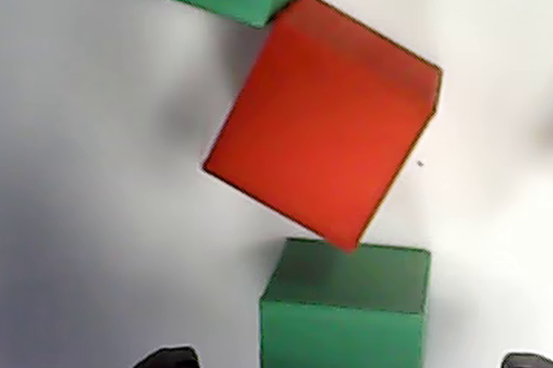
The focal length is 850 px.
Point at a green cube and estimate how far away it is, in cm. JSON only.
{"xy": [345, 345], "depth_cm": 10.3}
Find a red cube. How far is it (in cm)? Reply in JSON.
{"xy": [325, 119], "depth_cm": 9.4}
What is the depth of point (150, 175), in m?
0.12
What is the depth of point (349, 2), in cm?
11.0
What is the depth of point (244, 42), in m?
0.11
